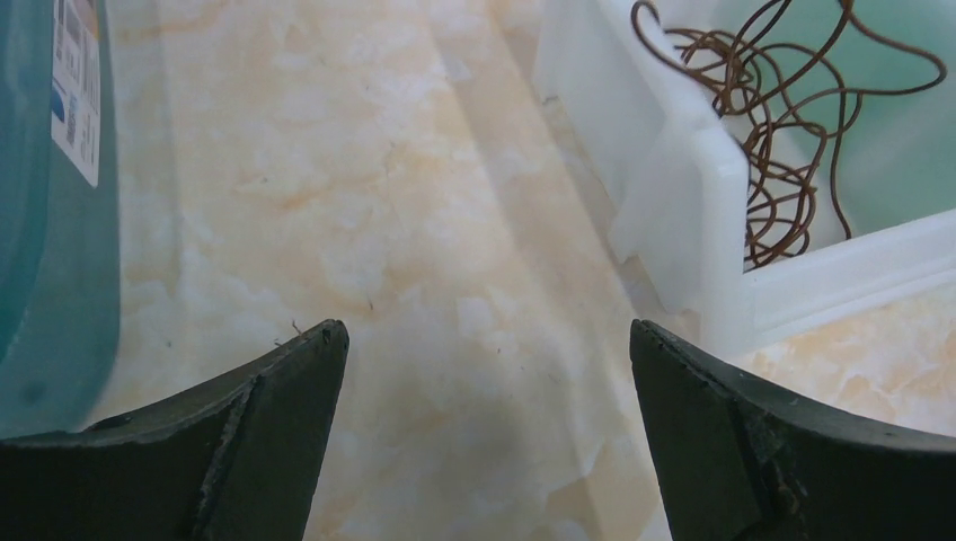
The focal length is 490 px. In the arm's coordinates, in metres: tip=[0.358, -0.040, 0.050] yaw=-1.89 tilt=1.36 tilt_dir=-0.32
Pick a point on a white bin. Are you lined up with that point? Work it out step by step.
White bin: at (689, 192)
Where the gripper would land if it went straight down: (486, 367)
Offset right in the picture ≈ 0.059 m
Offset up in the picture ≈ 0.033 m
Picture right, in the arm's axes = (cos(yaw), sin(yaw)) = (cos(-1.89), sin(-1.89)) = (-0.314, -0.949)
Picture up, in the arm's axes = (-sin(yaw), cos(yaw)) = (0.949, -0.314)
Move = offset right × picture right + offset up × picture up = 0.059 × (-0.314, -0.949) + 0.033 × (0.949, -0.314) = (0.013, -0.066) m
Goal = tip + move = (0.358, -0.040) + (0.013, -0.066) = (0.371, -0.106) m
Distance to move = √(0.013² + (-0.066)²) = 0.067 m
Lined up (within 0.02 m)? 0.067 ≥ 0.02, so no
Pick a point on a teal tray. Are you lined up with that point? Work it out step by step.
Teal tray: at (45, 224)
Where the gripper would land if it went straight down: (486, 367)
Offset right in the picture ≈ -0.124 m
Offset up in the picture ≈ 0.022 m
Picture right, in the arm's axes = (cos(yaw), sin(yaw)) = (cos(-1.89), sin(-1.89)) = (-0.314, -0.949)
Picture up, in the arm's axes = (-sin(yaw), cos(yaw)) = (0.949, -0.314)
Move = offset right × picture right + offset up × picture up = -0.124 × (-0.314, -0.949) + 0.022 × (0.949, -0.314) = (0.060, 0.111) m
Goal = tip + move = (0.358, -0.040) + (0.060, 0.111) = (0.418, 0.071) m
Distance to move = √(0.060² + 0.111²) = 0.126 m
Lined up (within 0.02 m)? 0.126 ≥ 0.02, so no
